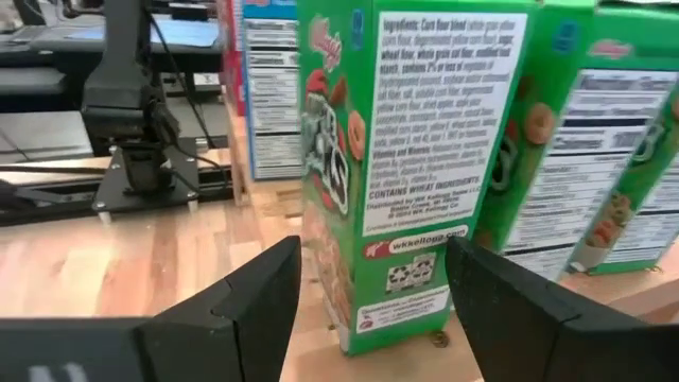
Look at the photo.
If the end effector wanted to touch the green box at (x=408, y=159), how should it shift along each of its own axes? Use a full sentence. Getting the fingertips onto the green box at (x=408, y=159) requires moving 0.6 cm right, 3.3 cm up and 0.9 cm back.
